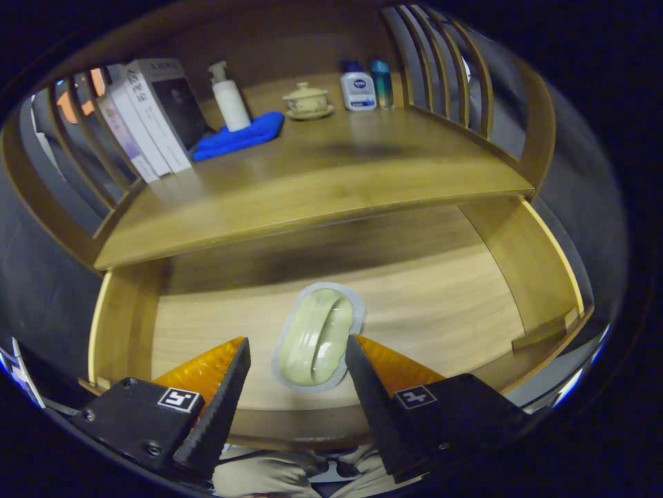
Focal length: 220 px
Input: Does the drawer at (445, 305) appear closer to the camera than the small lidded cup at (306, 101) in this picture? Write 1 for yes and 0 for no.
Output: 1
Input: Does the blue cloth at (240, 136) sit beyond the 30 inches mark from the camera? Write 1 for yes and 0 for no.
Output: 0
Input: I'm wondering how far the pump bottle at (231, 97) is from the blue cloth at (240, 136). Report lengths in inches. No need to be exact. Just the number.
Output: 5
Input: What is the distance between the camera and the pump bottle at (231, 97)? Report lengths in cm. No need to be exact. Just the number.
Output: 27
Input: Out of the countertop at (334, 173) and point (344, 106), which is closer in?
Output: countertop at (334, 173)
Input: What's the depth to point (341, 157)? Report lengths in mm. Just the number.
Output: 217
